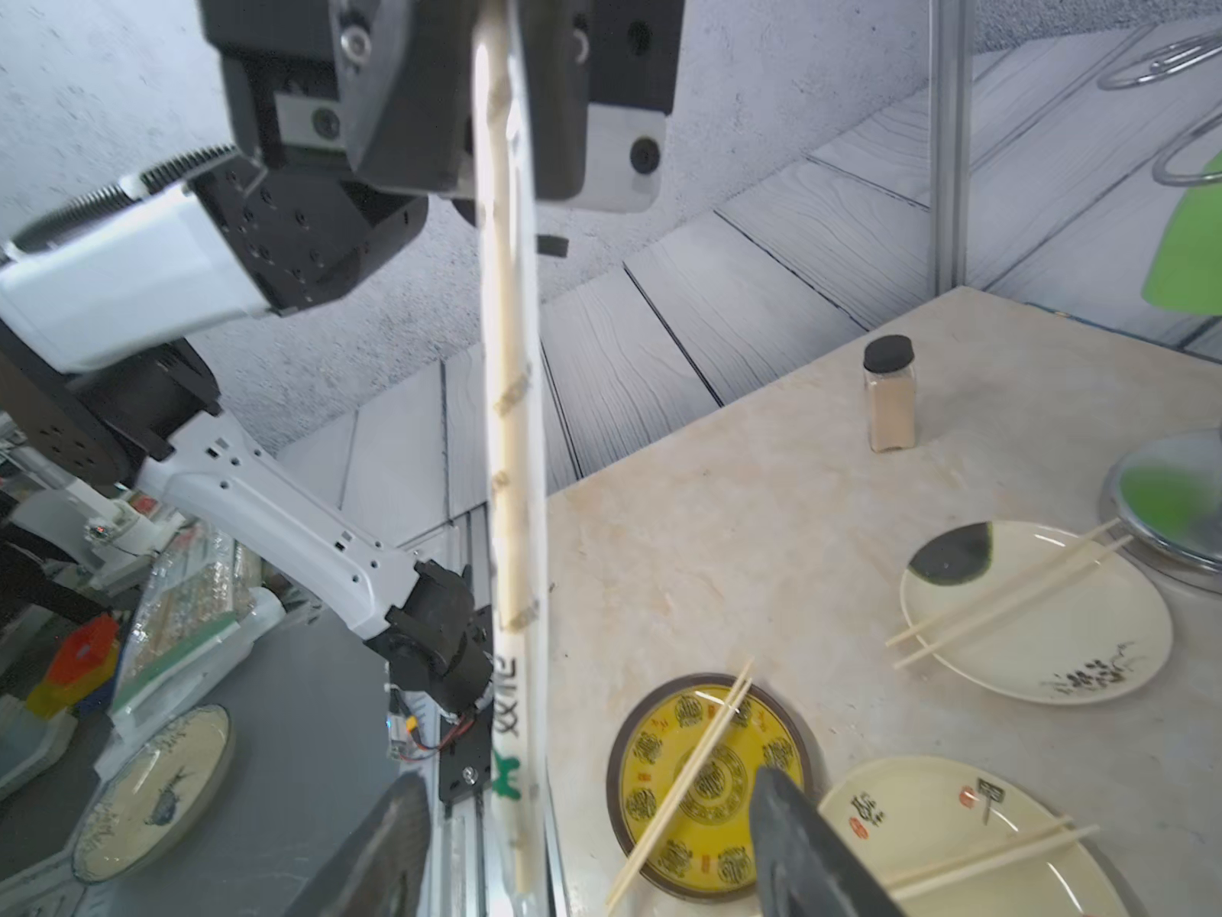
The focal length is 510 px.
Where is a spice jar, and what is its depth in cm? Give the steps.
Location: (890, 396)
Edges: (887, 335), (893, 450)
Apparent size = sqrt((893 - 887)^2 + (450 - 335)^2) = 115 px
Actual size: about 11.1 cm
Depth = focal length * actual size / apparent size = 510 * 11.1 / 115 = 49.2 cm
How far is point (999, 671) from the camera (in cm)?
35.7
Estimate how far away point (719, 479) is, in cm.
60.5
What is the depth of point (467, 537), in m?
0.711
